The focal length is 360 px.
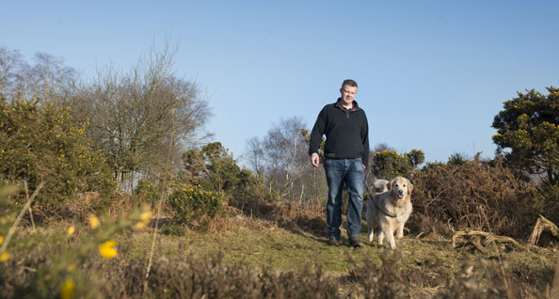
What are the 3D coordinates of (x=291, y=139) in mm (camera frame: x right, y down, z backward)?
(967, -820, -30064)

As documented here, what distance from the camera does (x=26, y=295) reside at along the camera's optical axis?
1553 mm

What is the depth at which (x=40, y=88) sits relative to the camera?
1555 centimetres

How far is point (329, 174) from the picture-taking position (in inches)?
243

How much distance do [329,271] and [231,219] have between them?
2870mm

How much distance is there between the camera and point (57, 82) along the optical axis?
601 inches

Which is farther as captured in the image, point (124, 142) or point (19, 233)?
point (124, 142)

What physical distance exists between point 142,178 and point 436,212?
9029 millimetres

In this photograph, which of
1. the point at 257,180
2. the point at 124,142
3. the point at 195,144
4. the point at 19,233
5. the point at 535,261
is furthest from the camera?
the point at 195,144

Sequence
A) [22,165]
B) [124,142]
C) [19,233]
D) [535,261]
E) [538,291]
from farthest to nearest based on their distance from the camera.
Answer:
[124,142]
[22,165]
[535,261]
[538,291]
[19,233]

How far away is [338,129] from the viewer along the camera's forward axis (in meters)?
6.13

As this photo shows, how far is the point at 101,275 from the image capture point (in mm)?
2227

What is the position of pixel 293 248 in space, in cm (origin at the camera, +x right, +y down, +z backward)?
(21, 152, -559)

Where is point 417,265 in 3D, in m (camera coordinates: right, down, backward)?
(1.73, 1.46, -4.60)

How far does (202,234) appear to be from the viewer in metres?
6.10

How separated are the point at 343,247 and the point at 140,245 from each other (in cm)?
303

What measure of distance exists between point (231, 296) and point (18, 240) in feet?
4.05

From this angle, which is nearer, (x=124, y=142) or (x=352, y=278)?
(x=352, y=278)

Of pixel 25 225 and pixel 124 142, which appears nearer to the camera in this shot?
pixel 25 225

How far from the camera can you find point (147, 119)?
12075 millimetres

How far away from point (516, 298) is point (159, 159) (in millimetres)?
11276

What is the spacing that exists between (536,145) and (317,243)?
969 cm

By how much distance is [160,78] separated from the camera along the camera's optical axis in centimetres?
1263
